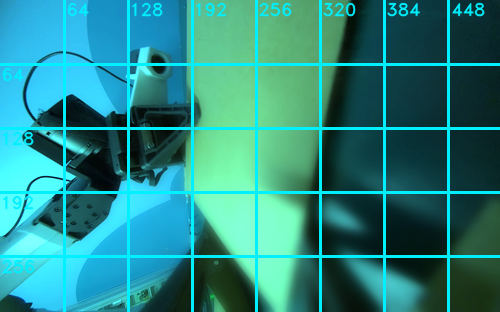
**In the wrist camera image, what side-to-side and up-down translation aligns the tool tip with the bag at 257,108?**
right: 3 mm, up: 60 mm

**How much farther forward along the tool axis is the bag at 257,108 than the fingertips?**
40 mm

